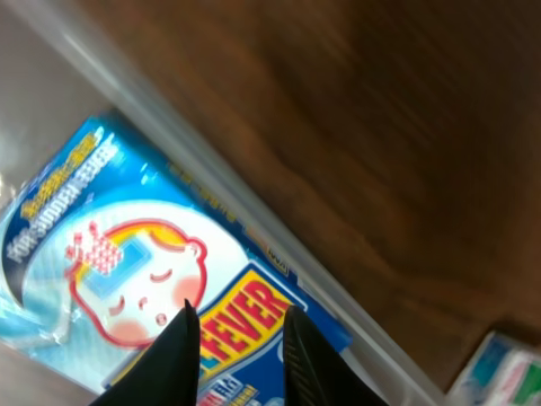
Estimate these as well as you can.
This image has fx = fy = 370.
Please determine whether the spot at x=264, y=113 is closer to the camera than the spot at x=18, y=289.
=> no
Which one is farther, camera-wise: the spot at x=107, y=100 or the spot at x=321, y=153?
=> the spot at x=321, y=153
The spot at x=167, y=93 is how far from the camera?
=> 16.9 cm
Am I right that the spot at x=399, y=68 is closer to the camera than the spot at x=232, y=245, or not?
=> no
If you measured straight from the spot at x=18, y=289 to the spot at x=232, y=245 with a ruler, what would you get?
=> 9.3 cm
What's the distance between the spot at x=399, y=68 and the spot at x=264, y=113?
=> 7.8 cm
